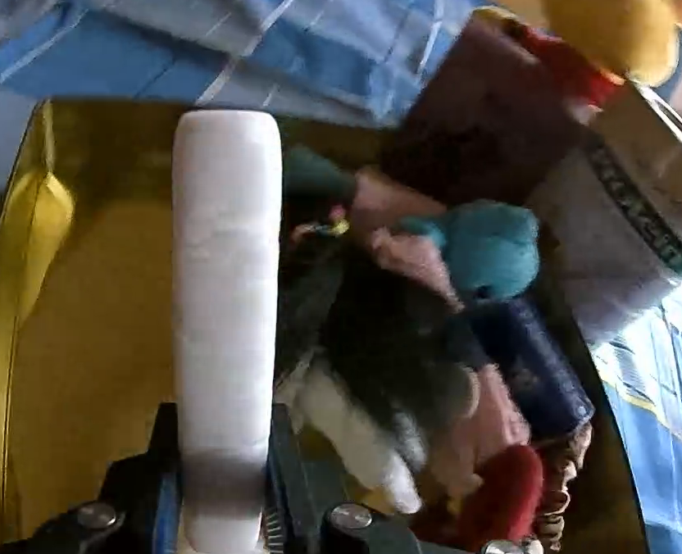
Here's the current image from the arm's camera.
**Give an estimate of the distance between the teal plush near (x=495, y=255) and the yellow-lined box near (x=15, y=288). Tell me briefly.**
It comes to 0.224 m.

**Depth-wise, the yellow-lined box near (x=15, y=288) or the smooth white roll near (x=226, y=279): which comes first? Tell me briefly.**
That would be the smooth white roll.

**Quick one: depth of the teal plush near (x=495, y=255)? Tell me briefly.**
Looks like 0.248 m.

**how far between pixel (x=466, y=342) and the smooth white roll near (x=226, y=279)
Tell me briefly.**
About 0.163 m.

**How far does the camera sit from pixel (x=109, y=259)? Tell me briefly.**
Looks like 0.223 m.

**Of pixel (x=594, y=59) and pixel (x=437, y=371), which one is farther from the camera? Tell me briefly.**
Farther: pixel (x=594, y=59)

